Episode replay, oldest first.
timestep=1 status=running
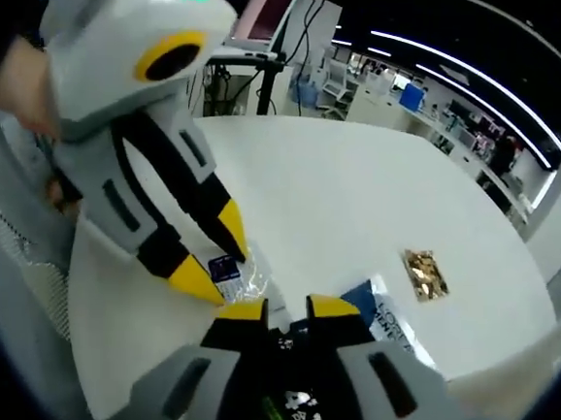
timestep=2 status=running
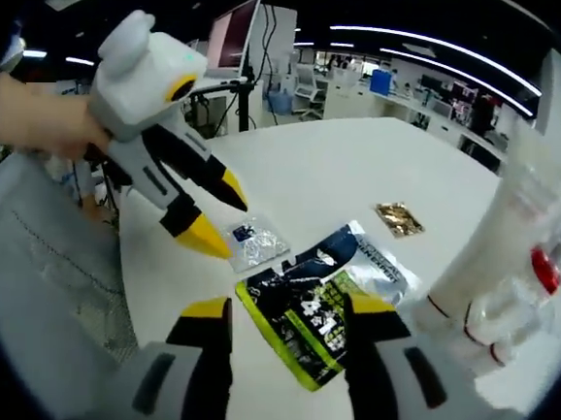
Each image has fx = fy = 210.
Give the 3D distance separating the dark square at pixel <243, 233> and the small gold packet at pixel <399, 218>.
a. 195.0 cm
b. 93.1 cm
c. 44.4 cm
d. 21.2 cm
d
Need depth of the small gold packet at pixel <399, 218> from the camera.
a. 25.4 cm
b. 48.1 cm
a
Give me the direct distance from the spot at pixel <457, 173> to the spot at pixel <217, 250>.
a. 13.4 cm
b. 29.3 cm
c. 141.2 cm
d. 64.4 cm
d
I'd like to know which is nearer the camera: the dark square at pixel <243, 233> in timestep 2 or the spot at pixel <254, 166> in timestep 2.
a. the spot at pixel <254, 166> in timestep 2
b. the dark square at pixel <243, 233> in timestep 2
b
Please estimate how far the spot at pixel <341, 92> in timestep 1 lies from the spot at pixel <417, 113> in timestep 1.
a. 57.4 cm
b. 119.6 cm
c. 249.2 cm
b
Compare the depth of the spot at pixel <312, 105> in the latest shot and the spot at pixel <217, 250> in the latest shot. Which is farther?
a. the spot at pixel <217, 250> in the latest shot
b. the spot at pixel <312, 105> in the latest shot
b
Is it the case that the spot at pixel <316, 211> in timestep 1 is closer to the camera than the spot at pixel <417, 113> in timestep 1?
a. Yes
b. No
a
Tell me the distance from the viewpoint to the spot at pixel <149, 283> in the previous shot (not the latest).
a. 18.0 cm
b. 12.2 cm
b
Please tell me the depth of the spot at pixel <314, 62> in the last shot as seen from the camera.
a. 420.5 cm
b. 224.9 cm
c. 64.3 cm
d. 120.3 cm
a
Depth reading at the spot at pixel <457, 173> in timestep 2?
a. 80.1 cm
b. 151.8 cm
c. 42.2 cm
c
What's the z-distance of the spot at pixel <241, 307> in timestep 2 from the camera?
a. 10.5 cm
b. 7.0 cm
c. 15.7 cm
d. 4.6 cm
c
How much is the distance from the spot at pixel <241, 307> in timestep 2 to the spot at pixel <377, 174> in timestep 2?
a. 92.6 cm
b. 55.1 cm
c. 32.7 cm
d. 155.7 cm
c
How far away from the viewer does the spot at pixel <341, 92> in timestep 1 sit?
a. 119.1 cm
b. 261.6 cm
b
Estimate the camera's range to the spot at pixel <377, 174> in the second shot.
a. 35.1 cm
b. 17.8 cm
a
